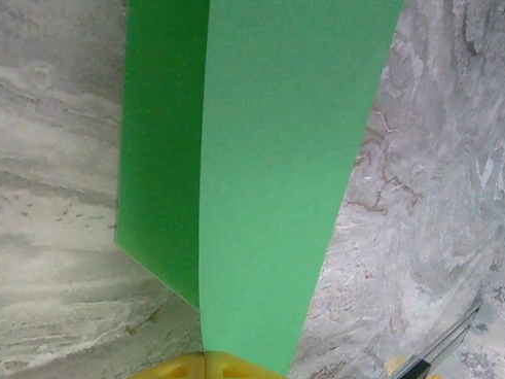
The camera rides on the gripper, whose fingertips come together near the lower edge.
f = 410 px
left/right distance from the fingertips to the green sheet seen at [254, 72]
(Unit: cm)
right 1.0 cm

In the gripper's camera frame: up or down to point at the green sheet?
up

